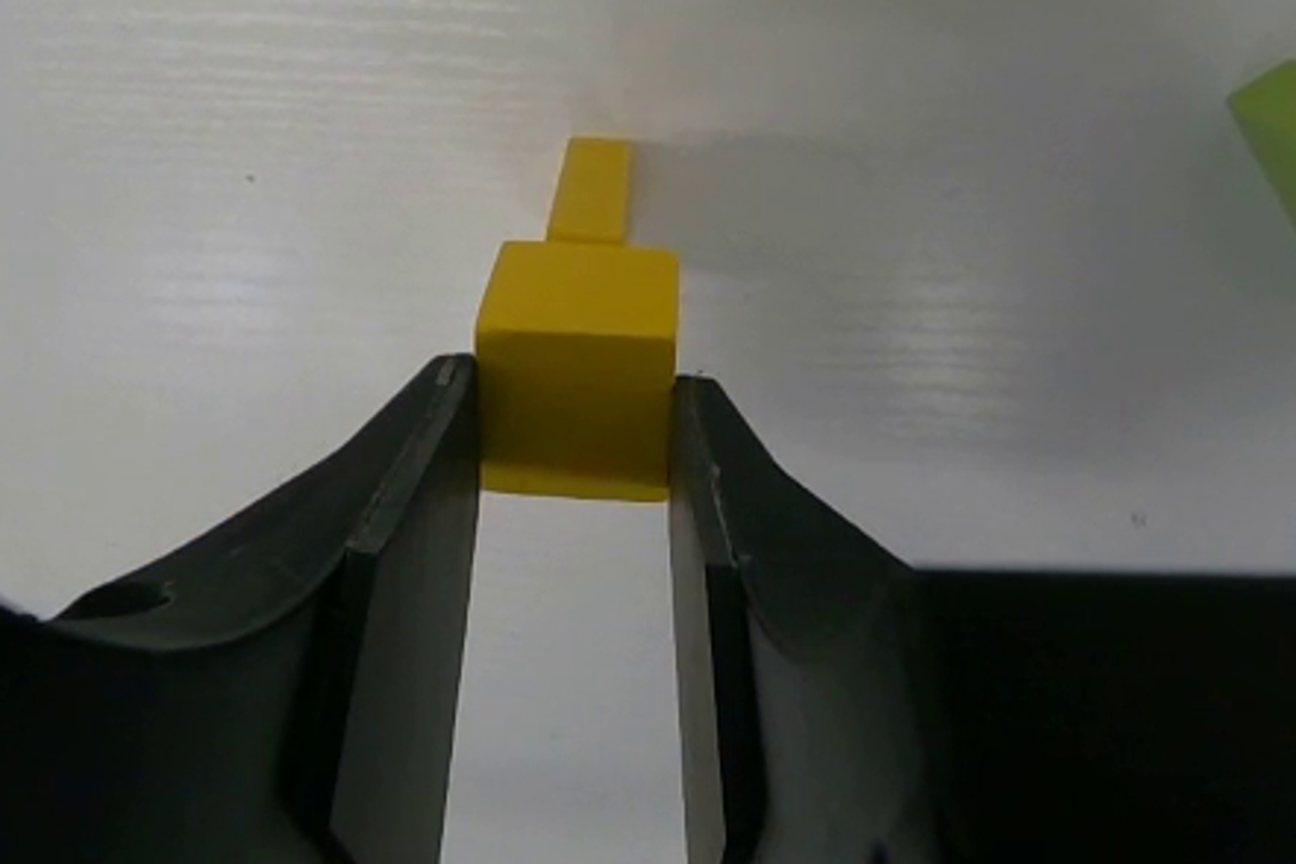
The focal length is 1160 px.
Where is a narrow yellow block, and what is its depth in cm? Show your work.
Location: (577, 324)
Edge pixels: (566, 494), (582, 244)
Size in the image = sqrt((582 - 566)^2 + (494 - 244)^2) = 251 px
Real size: about 3.4 cm
Depth = focal length * real size / size in the image = 1160 * 3.4 / 251 = 15.7 cm
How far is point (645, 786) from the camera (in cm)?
28.2
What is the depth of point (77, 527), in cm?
26.1
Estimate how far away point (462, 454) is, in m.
0.12
